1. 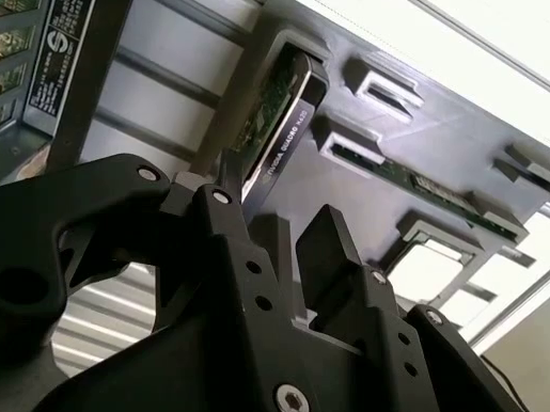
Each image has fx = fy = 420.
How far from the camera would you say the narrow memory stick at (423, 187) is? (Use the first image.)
25.6 centimeters.
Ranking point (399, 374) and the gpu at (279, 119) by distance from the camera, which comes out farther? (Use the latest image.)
The gpu at (279, 119).
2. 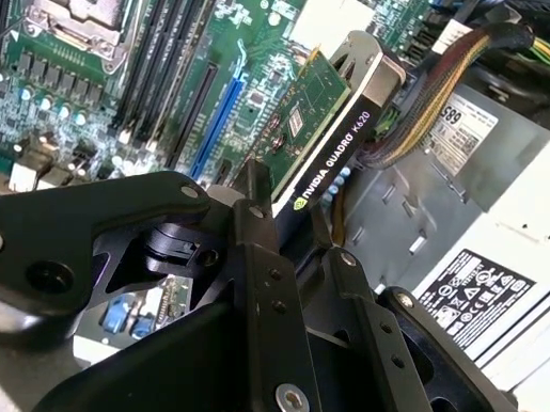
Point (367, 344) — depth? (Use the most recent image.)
8.7 centimeters.
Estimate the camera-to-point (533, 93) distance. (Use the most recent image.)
27.4 centimeters.
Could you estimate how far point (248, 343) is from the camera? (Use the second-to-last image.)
6.7 centimeters.
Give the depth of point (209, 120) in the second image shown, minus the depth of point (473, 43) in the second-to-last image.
9.1 centimeters.
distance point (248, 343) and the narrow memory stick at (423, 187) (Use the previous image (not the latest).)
21.3 centimeters.
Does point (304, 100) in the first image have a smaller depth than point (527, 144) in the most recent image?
Yep.
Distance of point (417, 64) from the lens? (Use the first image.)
24.0 centimeters.
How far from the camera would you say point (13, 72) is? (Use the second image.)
30.3 centimeters.
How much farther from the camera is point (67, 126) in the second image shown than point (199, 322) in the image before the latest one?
24.6 centimeters.
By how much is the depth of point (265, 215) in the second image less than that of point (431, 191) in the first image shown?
13.8 centimeters.
